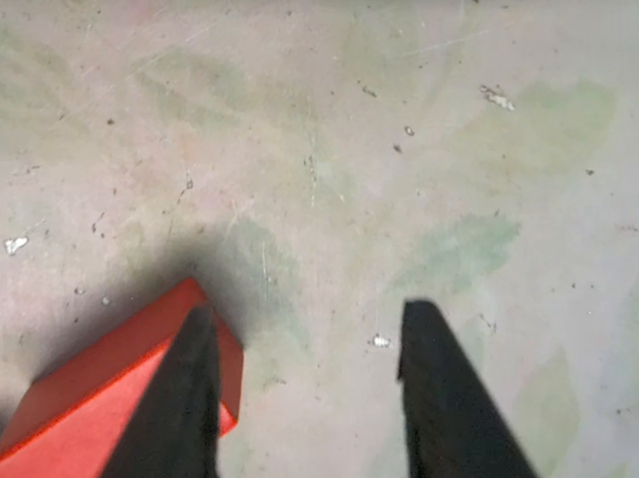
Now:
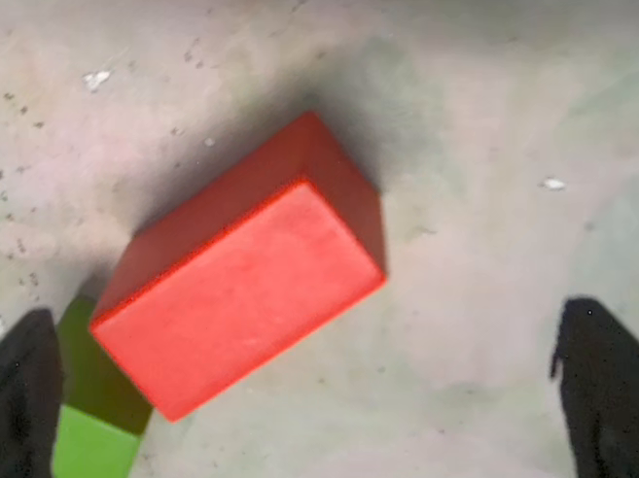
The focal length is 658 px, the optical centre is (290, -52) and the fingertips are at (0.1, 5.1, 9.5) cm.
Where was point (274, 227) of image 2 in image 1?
[153, 377]
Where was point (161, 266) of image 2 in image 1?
[55, 411]
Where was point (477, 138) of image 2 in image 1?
[321, 302]
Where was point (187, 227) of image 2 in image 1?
[80, 376]
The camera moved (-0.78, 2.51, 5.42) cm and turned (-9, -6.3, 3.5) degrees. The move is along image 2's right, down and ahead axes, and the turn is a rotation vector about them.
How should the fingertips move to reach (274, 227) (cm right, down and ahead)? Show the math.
In image 1: (153, 377)
Lens distortion: small, but non-square pixels can throw off triangulation
Depth ≈ 13.5 cm
Right of the camera ≈ -0.3 cm
Down from the camera ≈ 5.4 cm
From the fingertips = (right, down, depth) − fingertips = (-0.3, 5.4, 13.5) − (0.1, 5.1, 9.5) = (-0.4, 0.3, 4.0) cm
Between the fingers? no
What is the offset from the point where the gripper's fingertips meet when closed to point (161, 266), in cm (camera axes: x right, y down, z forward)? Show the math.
In image 1: (55, 411)
Lens distortion: small, but non-square pixels can throw off triangulation
Depth ≈ 14.3 cm
Right of the camera ≈ -2.8 cm
Down from the camera ≈ 6.5 cm
From the fingertips = (right, down, depth) − fingertips = (-2.8, 6.5, 14.3) − (0.1, 5.1, 9.5) = (-2.9, 1.4, 4.8) cm
Between the fingers? no
